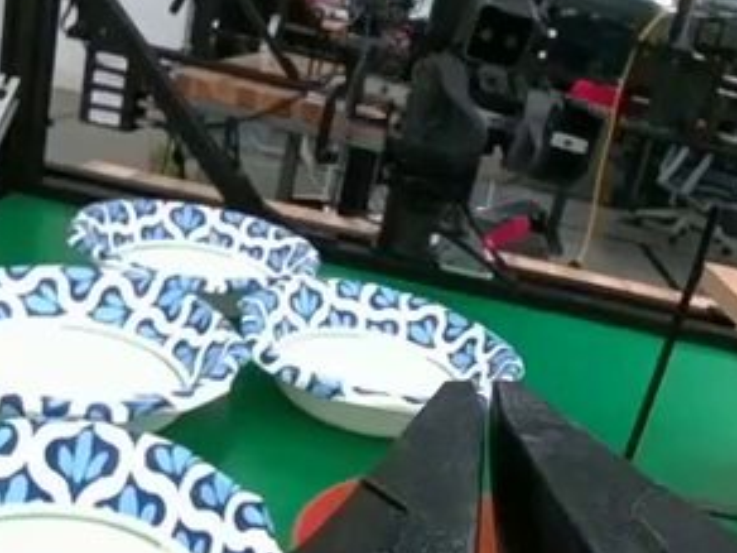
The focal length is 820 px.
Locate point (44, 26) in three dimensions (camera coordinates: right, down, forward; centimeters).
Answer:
(-30.1, -23.3, 79.5)

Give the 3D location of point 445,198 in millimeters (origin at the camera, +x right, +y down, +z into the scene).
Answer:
(76, -75, 796)

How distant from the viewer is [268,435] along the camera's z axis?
48.0cm

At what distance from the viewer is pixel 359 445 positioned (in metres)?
0.484

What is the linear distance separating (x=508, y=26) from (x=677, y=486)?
344mm

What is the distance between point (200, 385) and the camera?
0.425m

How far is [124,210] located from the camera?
738 mm

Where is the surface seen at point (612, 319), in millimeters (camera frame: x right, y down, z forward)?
(257, 45, 851)

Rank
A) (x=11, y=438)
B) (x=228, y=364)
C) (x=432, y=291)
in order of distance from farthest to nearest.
(x=432, y=291) > (x=228, y=364) > (x=11, y=438)

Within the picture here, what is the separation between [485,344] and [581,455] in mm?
531

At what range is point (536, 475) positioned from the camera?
0.263 ft

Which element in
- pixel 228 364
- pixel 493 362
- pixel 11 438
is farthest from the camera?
pixel 493 362

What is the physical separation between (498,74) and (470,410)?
0.544m

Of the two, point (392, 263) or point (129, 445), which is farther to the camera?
point (392, 263)

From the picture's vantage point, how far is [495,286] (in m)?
0.868

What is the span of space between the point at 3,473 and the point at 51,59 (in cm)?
57.1

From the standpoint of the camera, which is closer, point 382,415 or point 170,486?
point 170,486

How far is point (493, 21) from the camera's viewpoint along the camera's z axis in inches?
23.60

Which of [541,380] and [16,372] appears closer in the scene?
[16,372]

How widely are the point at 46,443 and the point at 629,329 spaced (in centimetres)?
63.1

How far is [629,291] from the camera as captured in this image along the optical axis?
0.914 m

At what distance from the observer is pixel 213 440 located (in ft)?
1.513

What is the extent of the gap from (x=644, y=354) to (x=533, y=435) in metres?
0.724
